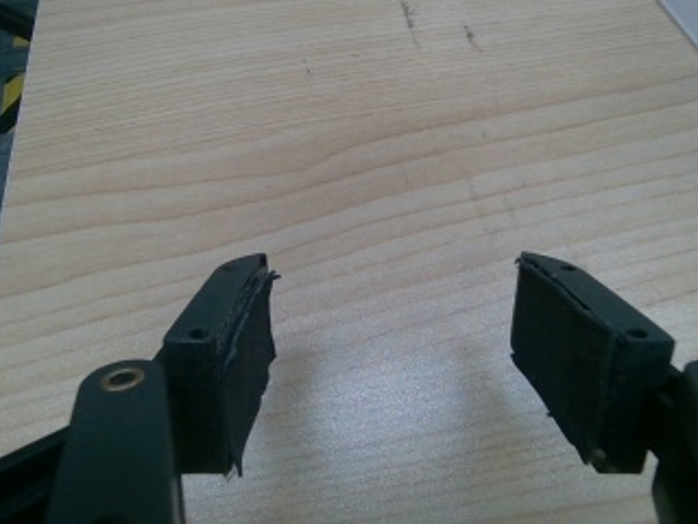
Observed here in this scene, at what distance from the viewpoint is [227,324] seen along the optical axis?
74 mm

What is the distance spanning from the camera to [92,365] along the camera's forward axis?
5.08 inches

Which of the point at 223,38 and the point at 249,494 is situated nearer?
the point at 249,494

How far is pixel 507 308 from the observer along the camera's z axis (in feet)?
0.435

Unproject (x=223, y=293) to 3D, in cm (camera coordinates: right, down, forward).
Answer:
(-2.2, 0.6, 8.2)

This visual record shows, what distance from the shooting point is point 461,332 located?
0.130 m

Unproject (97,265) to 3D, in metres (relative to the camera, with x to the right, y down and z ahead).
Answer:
(-0.078, 0.001, 0.144)

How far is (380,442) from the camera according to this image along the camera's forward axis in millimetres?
118

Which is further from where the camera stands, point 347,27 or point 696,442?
point 347,27

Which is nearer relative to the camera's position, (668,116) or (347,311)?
(347,311)

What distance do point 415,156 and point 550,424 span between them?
0.299ft

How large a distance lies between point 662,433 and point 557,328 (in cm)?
2.2

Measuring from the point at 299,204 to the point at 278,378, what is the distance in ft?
0.185

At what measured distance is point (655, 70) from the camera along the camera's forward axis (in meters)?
0.174

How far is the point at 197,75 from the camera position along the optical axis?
7.18 inches

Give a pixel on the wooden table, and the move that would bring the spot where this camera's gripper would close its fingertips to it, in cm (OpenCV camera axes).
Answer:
(371,140), offset (0.0, -4.9, 5.0)

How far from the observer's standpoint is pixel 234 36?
19.2 cm

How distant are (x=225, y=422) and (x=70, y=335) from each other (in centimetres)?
8.7
